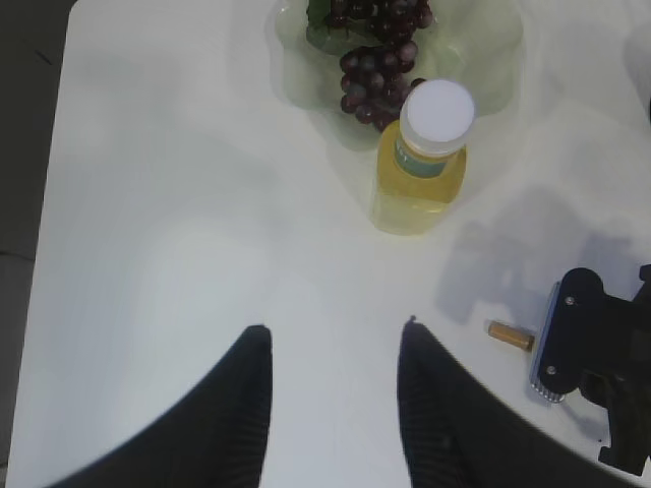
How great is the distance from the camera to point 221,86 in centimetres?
50.9

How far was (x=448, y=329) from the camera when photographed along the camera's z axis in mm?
447

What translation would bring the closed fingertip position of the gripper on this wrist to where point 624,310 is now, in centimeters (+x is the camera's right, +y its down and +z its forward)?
(18.2, 1.9, 19.2)

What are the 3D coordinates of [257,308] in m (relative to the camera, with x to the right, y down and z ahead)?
(-0.063, 0.074, 0.460)

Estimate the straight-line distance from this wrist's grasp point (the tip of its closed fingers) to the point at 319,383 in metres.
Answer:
0.340

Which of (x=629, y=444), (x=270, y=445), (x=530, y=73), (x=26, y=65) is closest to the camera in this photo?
(x=629, y=444)

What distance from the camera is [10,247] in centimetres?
91.3

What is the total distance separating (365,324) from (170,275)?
0.188m

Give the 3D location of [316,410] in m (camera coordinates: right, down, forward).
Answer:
(-0.008, 0.160, 0.439)

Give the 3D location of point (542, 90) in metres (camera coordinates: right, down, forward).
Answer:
(0.211, -0.133, 0.491)

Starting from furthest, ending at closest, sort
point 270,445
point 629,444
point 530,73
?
point 530,73
point 270,445
point 629,444

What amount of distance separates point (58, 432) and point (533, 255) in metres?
0.454

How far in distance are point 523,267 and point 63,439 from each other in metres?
0.438

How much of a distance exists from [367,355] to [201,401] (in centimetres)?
37.6

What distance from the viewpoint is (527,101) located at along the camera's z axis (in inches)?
19.27

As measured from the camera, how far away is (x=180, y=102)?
50.8 centimetres

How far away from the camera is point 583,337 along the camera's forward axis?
0.317 m

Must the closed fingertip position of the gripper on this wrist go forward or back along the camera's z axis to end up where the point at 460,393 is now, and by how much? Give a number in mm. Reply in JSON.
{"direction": "back", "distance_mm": 34}

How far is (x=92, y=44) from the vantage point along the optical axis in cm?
52.7

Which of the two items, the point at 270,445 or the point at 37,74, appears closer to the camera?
the point at 270,445

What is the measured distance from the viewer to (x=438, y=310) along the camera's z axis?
0.451 meters

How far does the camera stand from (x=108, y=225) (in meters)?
0.485

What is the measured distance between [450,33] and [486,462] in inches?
19.65

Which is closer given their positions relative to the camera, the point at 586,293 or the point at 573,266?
the point at 586,293

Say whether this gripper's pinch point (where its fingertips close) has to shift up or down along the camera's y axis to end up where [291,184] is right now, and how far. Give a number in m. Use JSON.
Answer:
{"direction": "up", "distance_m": 0.074}

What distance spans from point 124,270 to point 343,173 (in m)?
0.227

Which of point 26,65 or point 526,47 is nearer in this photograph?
point 526,47
